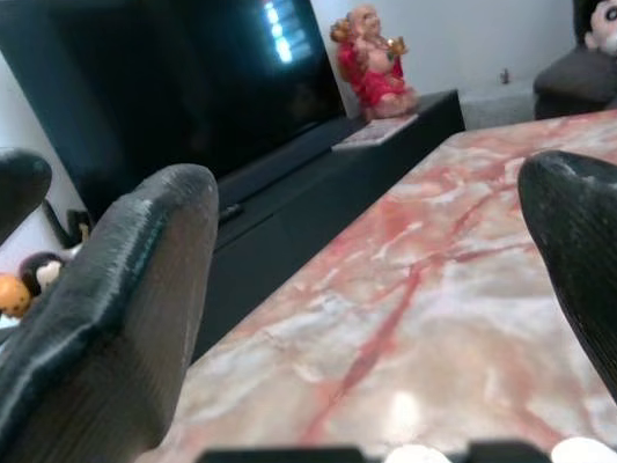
Does pixel column 357, row 384 fall at a range of less than 500 millimetres from the camera? Yes or no?
yes
Does the camera see pixel column 288, row 401 at a greater distance than pixel column 323, row 274? Yes or no?
no
Where along the depth axis is pixel column 203, row 272, counting from the camera in mm?
89 millimetres
